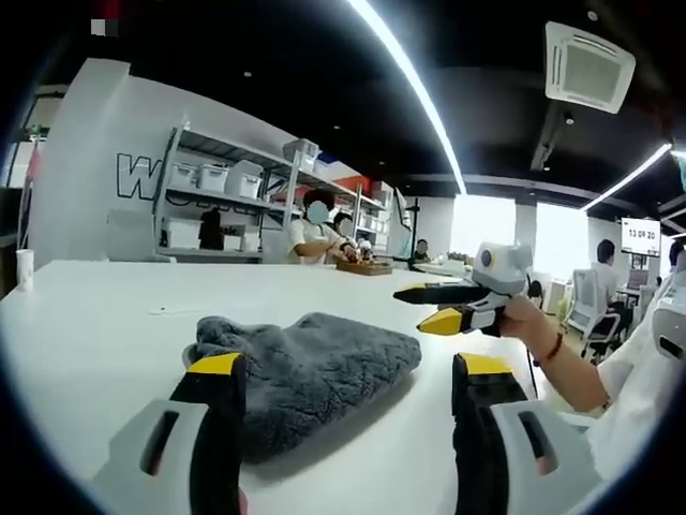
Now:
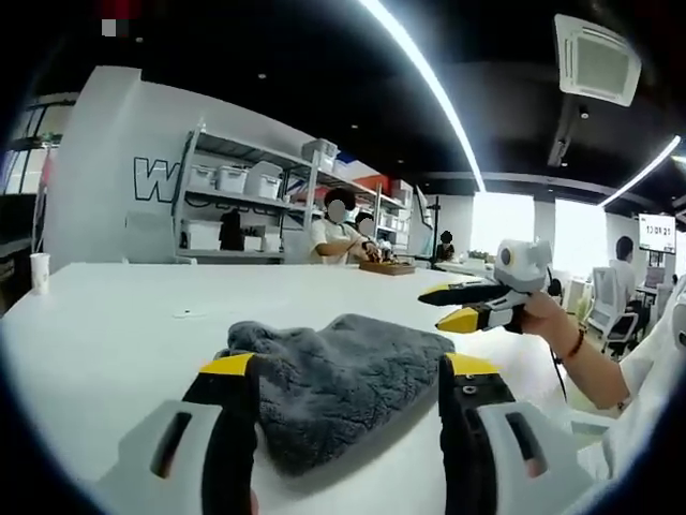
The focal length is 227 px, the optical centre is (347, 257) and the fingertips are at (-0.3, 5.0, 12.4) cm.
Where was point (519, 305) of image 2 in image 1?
[500, 307]
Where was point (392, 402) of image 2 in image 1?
[348, 397]
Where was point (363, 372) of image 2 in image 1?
[321, 368]
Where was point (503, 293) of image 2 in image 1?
[483, 295]
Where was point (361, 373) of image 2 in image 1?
[318, 369]
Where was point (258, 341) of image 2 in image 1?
[223, 336]
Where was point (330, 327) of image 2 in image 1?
[297, 325]
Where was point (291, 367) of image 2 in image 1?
[252, 361]
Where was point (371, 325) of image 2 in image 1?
[336, 323]
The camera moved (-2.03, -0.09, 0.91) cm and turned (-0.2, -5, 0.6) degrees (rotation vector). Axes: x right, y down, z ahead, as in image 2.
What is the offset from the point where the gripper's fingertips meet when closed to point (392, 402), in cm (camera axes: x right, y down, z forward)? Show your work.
In image 1: (348, 397)
Lens distortion: too large to triangulate
Depth by eye ~ 15.0 cm
Right of the camera ~ 3.6 cm
Down from the camera ~ 11.5 cm
Offset = (right, down, depth) - fingertips = (3.6, 11.5, 15.0) - (-0.3, 5.0, 12.4) = (3.9, 6.5, 2.6) cm
If I closed now, would that point be between the fingertips? no
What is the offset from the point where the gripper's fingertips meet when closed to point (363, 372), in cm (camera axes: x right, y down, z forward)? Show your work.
In image 1: (321, 368)
Lens distortion: too large to triangulate
Depth by eye ~ 17.7 cm
Right of the camera ~ 1.4 cm
Down from the camera ~ 9.9 cm
Offset = (right, down, depth) - fingertips = (1.4, 9.9, 17.7) - (-0.3, 5.0, 12.4) = (1.7, 4.9, 5.3) cm
If I closed now, would that point be between the fingertips? no
